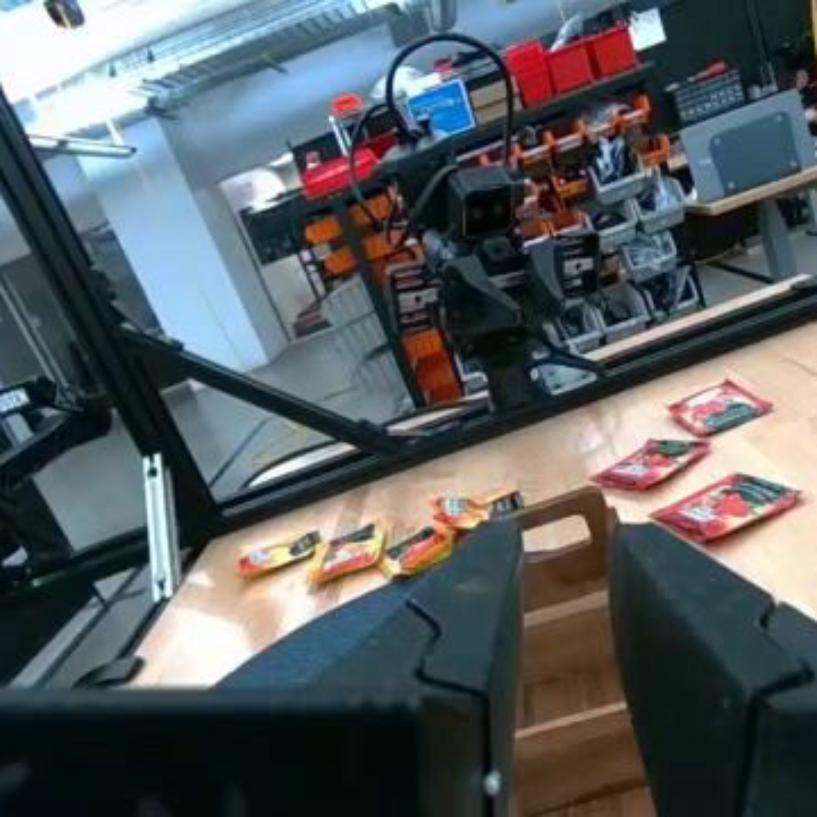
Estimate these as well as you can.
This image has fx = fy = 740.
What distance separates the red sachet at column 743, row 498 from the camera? 0.473 m
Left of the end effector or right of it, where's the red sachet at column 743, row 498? right
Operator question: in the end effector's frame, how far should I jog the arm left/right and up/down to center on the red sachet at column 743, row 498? right by 0.149 m / down by 0.161 m
